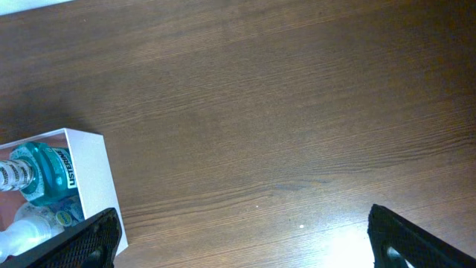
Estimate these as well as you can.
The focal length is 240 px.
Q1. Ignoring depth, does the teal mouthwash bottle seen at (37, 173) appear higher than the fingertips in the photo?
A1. yep

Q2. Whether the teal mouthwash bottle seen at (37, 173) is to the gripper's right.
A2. nope

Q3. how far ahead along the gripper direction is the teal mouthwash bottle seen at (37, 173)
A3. 0.16m

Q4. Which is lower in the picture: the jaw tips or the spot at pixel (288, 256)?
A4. the spot at pixel (288, 256)

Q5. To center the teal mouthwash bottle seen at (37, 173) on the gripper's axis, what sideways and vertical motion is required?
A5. 0.23m left and 0.09m down

